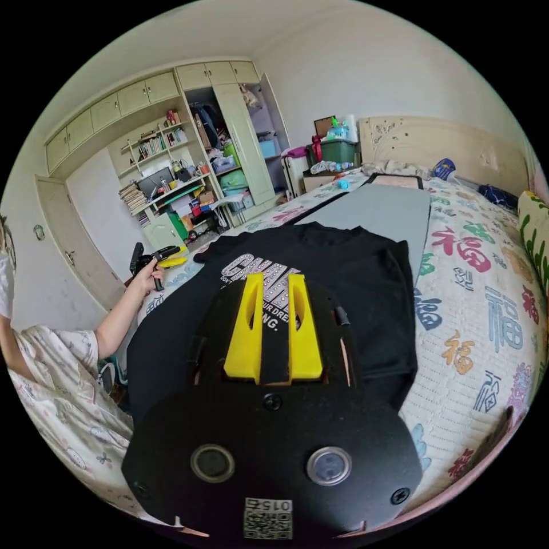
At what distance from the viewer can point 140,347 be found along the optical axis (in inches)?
16.44

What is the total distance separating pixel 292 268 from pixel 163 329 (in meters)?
0.488

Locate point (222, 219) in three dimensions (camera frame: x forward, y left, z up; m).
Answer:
(2.839, 0.980, 1.144)

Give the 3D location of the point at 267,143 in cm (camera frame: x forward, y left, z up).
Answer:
(285.9, 16.3, 305.7)

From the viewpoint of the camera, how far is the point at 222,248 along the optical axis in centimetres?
85.5

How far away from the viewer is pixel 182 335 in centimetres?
42.7

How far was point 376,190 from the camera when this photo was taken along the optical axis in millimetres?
1006

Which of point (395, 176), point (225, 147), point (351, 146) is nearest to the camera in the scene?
point (395, 176)

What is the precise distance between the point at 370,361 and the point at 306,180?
2.692 metres

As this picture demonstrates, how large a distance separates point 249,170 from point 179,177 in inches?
56.89

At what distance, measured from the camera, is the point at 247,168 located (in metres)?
2.838

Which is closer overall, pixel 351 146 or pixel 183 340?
pixel 183 340

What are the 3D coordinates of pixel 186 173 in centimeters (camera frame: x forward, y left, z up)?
(257.9, 178.3, 215.5)

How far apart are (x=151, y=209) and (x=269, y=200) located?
8.189ft

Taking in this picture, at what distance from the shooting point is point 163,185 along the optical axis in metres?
2.310

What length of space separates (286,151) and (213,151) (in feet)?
4.728

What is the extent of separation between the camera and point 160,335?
44.6cm

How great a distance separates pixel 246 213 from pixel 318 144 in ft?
6.514

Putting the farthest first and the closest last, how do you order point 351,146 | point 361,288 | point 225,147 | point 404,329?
1. point 225,147
2. point 351,146
3. point 361,288
4. point 404,329

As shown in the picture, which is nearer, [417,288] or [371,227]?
[417,288]

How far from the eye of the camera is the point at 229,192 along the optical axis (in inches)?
118.52

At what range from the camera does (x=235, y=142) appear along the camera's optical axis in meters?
2.443

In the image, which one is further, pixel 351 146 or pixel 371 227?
pixel 351 146
